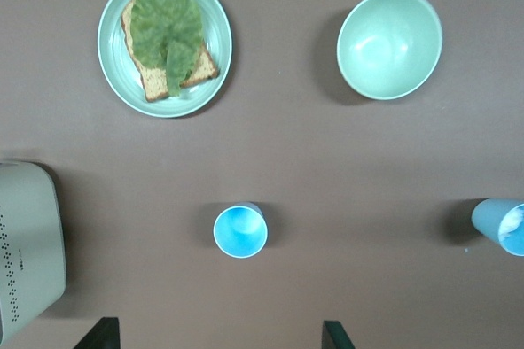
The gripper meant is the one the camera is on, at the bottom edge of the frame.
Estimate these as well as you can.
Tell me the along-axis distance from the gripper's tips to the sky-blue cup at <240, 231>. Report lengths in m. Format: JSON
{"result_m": 0.409}
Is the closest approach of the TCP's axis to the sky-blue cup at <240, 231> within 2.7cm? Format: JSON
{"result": true}
